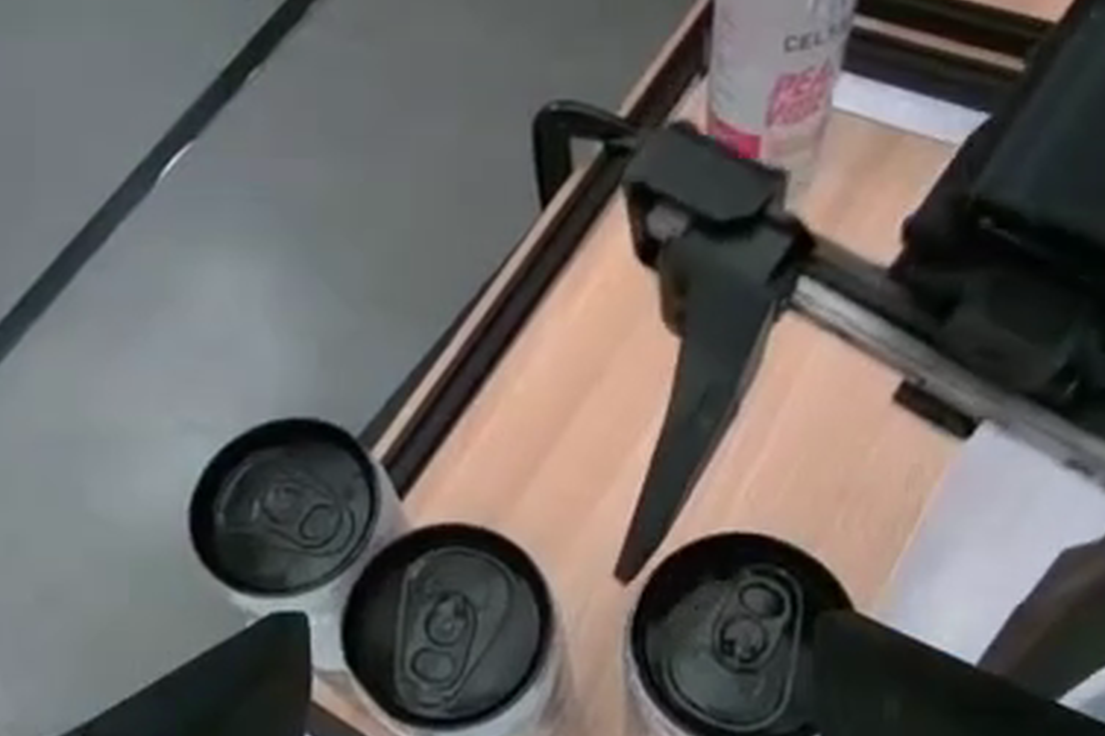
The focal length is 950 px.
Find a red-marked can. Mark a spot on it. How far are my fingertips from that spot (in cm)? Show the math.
Where the fingertips would meet: pixel (554, 650), depth ≈ 11.0 cm
Red-marked can: pixel (784, 33), depth ≈ 38.3 cm
Ahead = object depth - fingertip depth = 38.3 - 11.0 = 27.3 cm
Right of the fingertips ≈ 11.9 cm
Down from the fingertips ≈ -20.2 cm
Straight-line distance = √(ahead² + right² + down²) = √(27.3² + 11.9² + (-20.2)²) = 36.0 cm
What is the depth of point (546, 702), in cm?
25.1
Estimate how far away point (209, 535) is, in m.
0.26
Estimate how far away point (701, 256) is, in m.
0.22
